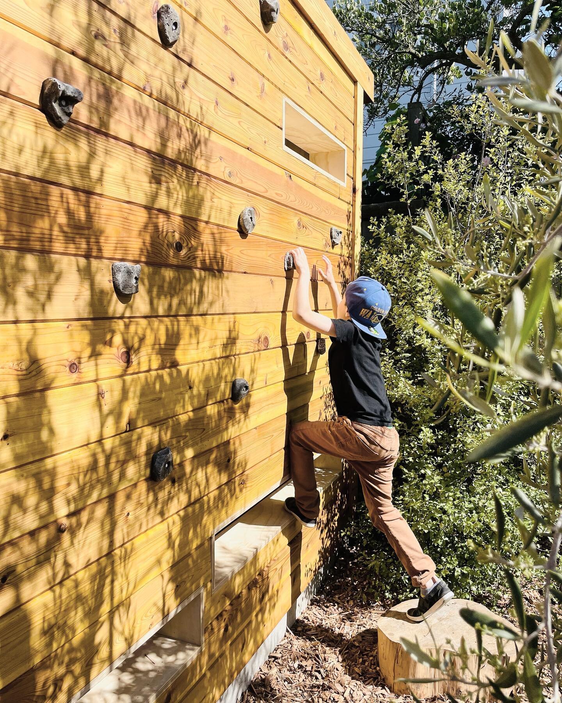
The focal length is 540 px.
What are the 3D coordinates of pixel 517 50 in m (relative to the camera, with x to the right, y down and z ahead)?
(4.18, -5.33, 9.53)

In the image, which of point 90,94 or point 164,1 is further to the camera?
point 164,1

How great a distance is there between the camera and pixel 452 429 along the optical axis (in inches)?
173

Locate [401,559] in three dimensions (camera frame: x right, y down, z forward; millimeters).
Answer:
(769, 1330, 3451)

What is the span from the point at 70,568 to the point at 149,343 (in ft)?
2.68

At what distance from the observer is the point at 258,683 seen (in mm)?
3111

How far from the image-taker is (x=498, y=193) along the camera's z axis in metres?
3.66

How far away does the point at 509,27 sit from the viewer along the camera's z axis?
27.9 feet

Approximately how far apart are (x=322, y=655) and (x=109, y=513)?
7.43ft

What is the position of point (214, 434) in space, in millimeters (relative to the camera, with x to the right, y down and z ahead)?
(-313, 392, 2535)

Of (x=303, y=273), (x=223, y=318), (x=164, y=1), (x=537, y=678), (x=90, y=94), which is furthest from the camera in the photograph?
(x=303, y=273)

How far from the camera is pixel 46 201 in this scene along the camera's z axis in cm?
160

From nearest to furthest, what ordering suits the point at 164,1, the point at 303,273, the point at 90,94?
the point at 90,94
the point at 164,1
the point at 303,273

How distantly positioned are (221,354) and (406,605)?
2.23 metres

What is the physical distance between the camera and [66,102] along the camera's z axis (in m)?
1.61

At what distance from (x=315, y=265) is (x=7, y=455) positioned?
8.73 ft

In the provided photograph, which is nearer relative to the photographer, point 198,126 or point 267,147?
point 198,126

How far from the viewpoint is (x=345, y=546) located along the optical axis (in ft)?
15.6

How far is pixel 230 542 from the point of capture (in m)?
3.14

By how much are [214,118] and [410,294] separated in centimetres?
265

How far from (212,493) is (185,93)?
1.77m

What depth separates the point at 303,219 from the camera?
353 cm

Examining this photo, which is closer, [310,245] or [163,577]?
[163,577]
